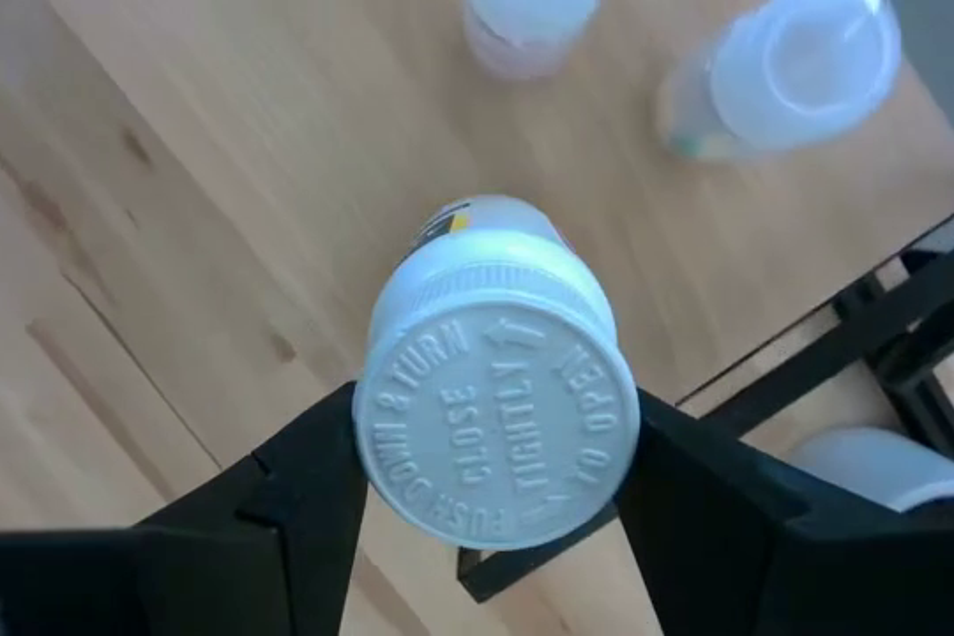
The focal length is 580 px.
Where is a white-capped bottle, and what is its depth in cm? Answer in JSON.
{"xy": [792, 76], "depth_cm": 13.0}
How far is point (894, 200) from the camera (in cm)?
17.6
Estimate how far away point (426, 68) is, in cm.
17.8
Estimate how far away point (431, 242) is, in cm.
10.2
